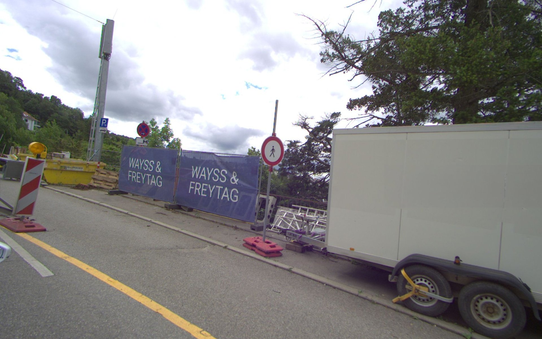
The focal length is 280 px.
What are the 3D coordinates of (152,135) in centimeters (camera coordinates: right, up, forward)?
(-632, 214, 1473)

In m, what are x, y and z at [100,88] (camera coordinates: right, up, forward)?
(-9.95, 4.95, 16.16)

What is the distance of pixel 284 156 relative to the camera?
19.3 ft

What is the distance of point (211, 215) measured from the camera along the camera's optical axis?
8938mm

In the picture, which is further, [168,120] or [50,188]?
[168,120]

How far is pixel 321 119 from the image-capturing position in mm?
11467

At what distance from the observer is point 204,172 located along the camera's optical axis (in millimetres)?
8766

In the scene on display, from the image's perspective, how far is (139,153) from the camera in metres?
10.7

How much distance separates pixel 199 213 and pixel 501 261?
747cm

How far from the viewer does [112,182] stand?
1241cm

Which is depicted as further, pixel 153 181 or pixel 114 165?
pixel 114 165

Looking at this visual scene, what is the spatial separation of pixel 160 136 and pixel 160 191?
23.2ft

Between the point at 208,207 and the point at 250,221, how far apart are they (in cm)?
161

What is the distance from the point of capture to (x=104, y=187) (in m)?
12.2

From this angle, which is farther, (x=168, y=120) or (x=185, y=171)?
(x=168, y=120)

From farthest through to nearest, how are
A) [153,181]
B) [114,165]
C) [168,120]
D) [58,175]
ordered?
[114,165], [168,120], [58,175], [153,181]

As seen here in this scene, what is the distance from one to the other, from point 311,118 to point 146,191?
7.05 meters

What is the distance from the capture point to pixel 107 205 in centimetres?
885

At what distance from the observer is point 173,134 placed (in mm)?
16072

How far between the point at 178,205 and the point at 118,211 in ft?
5.93

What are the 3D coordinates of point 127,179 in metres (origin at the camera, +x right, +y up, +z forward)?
(-5.73, -0.10, 11.02)

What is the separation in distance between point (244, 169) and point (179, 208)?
3.20 m

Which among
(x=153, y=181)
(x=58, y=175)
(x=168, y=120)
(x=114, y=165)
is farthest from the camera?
(x=114, y=165)
